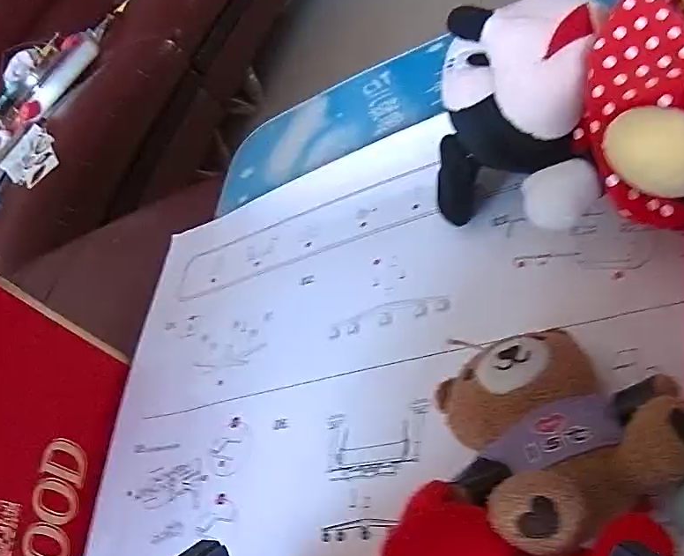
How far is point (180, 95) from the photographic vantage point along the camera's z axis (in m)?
1.456

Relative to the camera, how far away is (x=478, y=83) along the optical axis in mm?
299

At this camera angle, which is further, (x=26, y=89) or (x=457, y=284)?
(x=26, y=89)

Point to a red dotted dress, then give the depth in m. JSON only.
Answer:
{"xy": [609, 94], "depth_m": 0.242}

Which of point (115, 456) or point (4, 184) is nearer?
point (115, 456)

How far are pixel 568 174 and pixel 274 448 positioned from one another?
0.681 feet

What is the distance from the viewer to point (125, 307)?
0.590 m

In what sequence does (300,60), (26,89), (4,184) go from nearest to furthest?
(4,184)
(26,89)
(300,60)

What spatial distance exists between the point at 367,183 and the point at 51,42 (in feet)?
5.133

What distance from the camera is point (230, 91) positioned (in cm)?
160.5

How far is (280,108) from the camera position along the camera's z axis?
164.4 cm

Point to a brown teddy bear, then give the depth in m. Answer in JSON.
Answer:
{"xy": [561, 429], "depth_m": 0.214}

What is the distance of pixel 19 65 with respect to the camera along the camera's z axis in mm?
1601

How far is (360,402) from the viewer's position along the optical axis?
12.99 inches

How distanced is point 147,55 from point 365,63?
20.17 inches

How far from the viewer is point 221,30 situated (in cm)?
160.1

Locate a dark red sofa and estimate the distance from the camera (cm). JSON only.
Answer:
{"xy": [98, 112], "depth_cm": 131.2}

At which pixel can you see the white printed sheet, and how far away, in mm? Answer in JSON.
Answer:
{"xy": [301, 367], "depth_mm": 371}

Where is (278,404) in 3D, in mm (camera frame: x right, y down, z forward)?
(-36, 70, 365)

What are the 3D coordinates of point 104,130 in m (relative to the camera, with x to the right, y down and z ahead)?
(-0.491, -0.315, 1.286)

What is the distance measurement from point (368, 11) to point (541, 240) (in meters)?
1.592
